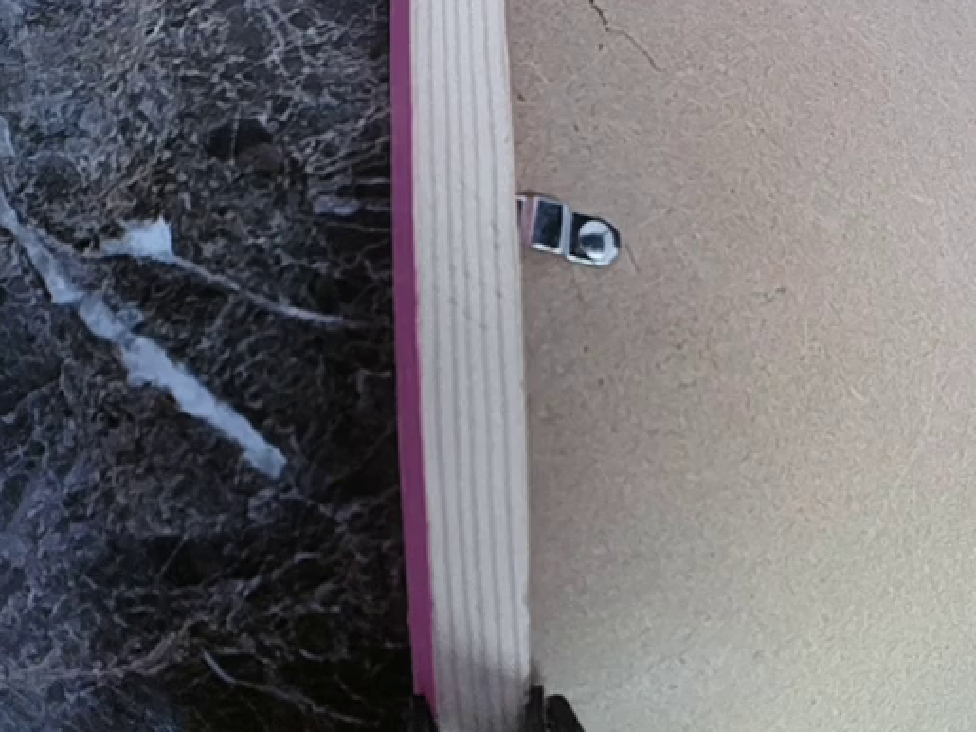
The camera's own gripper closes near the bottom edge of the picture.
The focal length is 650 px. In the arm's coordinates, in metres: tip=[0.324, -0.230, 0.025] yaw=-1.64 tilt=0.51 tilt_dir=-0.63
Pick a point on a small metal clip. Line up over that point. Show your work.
Small metal clip: at (554, 230)
Spot straight below the gripper: (463, 697)
Offset right in the image ≈ 0.016 m
Offset up in the image ≈ 0.078 m
Image right, in the arm's axes = (cos(yaw), sin(yaw)) = (cos(-1.64), sin(-1.64)) = (-0.069, -0.998)
Image up, in the arm's axes = (-sin(yaw), cos(yaw)) = (0.998, -0.069)
Move = offset right × image right + offset up × image up = 0.016 × (-0.069, -0.998) + 0.078 × (0.998, -0.069) = (0.077, -0.021) m
Goal = tip + move = (0.324, -0.230) + (0.077, -0.021) = (0.401, -0.251) m
Distance to move = √(0.077² + (-0.021)²) = 0.080 m
Lined up to begin with (within 0.02 m)? 0.080 ≥ 0.02, so no
